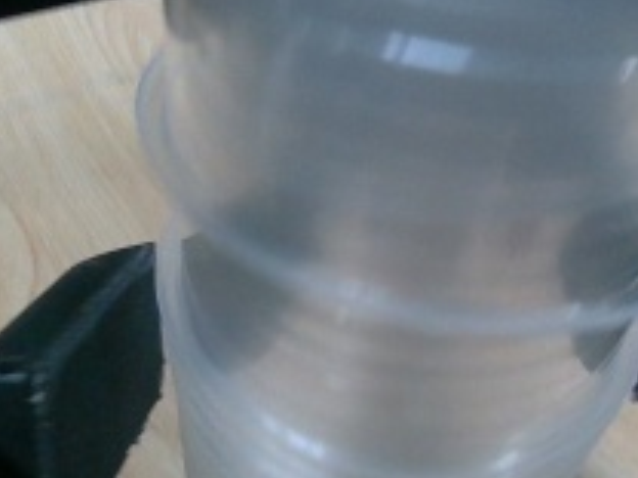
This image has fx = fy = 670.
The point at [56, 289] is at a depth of 8.4 cm.
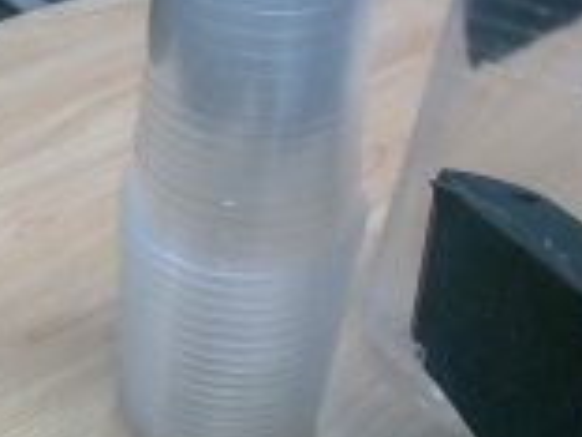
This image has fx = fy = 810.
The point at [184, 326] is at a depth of 22.3 cm.
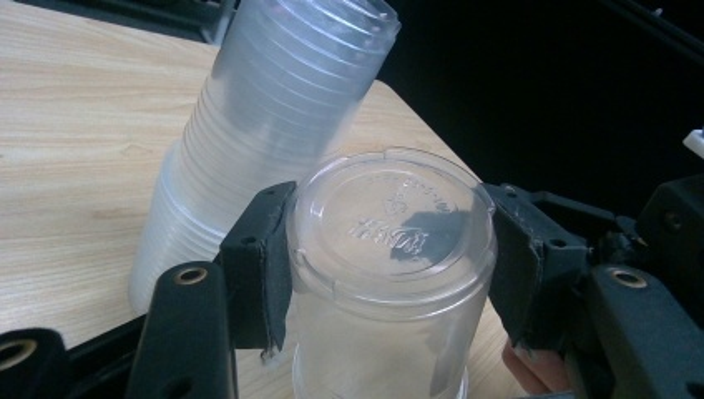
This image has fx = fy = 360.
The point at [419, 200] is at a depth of 10.0 cm.
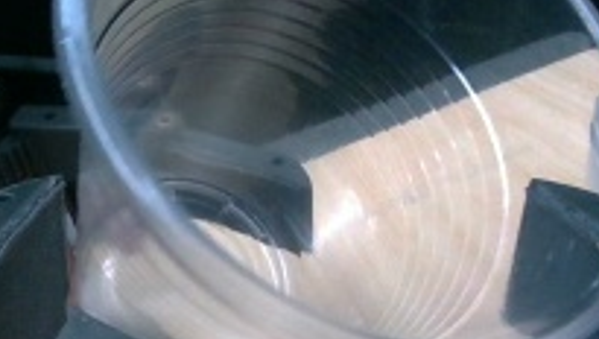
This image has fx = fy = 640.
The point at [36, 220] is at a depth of 7.0 cm.
